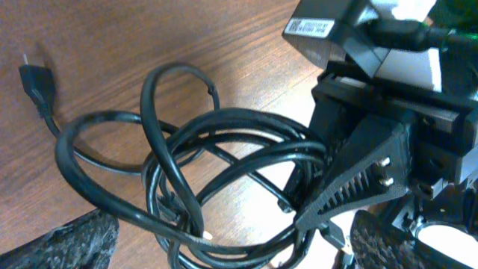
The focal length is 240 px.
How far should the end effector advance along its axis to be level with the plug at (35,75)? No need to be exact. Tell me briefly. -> Roughly 5 inches.
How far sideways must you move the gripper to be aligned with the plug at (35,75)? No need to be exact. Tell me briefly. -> That's 6 inches to the left.
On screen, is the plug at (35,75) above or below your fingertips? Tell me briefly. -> The plug at (35,75) appears above the fingertips in the image.
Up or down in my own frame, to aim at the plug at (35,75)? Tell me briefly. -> Up from the camera's view.
